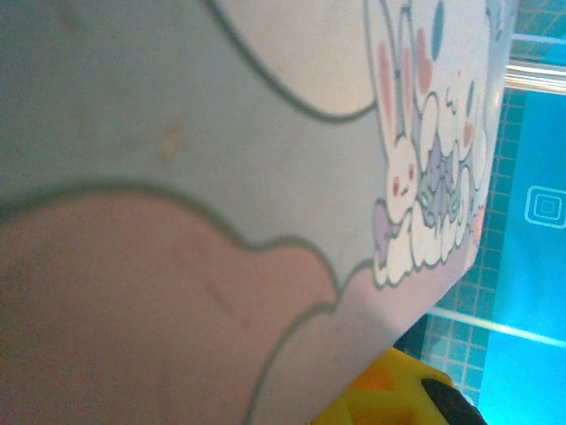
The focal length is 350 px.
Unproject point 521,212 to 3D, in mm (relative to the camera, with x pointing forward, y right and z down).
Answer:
(657, 460, 0)

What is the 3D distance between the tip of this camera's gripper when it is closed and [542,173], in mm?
770

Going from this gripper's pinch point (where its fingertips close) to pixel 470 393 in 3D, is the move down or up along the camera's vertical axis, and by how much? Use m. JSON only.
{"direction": "down", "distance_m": 0.293}

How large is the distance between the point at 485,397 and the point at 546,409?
9.7cm

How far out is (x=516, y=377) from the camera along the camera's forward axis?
0.61m

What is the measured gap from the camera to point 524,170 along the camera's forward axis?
67.0cm

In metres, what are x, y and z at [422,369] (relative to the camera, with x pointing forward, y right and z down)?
(0.064, 0.026, 0.030)

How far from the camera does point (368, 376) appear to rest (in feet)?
0.21

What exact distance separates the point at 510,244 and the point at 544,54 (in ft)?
1.19

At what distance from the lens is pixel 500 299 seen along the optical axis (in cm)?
63.6

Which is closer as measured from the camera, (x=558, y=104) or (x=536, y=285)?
(x=536, y=285)

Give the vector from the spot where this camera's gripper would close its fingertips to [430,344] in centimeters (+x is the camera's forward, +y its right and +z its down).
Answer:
(54.5, 27.4, 21.3)

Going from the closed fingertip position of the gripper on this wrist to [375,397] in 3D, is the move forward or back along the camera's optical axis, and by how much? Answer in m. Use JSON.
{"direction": "back", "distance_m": 0.036}

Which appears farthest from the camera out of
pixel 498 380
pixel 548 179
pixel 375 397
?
pixel 548 179

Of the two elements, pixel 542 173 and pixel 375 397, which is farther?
pixel 542 173

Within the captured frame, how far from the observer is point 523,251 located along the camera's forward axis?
644mm

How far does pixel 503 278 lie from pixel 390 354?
70.1 cm

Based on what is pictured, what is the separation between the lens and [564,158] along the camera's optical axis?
662 mm

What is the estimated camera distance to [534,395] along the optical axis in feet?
1.97

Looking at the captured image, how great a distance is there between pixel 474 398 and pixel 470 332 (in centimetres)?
11.4

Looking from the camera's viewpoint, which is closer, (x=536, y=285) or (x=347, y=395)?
(x=347, y=395)

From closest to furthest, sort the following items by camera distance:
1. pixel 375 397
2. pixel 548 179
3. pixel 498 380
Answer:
pixel 375 397, pixel 498 380, pixel 548 179

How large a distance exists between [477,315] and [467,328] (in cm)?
3.0

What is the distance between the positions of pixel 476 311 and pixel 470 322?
0.080 feet

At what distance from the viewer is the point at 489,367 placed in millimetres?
617

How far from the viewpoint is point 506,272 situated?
64.2 centimetres

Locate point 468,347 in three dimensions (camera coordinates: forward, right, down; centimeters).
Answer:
(62.8, 34.2, 24.9)
